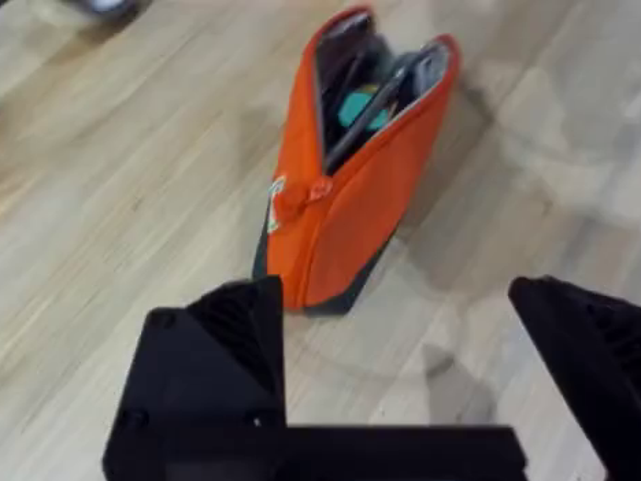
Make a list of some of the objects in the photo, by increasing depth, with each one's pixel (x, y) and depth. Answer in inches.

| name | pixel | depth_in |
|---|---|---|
| orange pencil case | [363, 119] | 14.6 |
| teal object | [354, 104] | 15.3 |

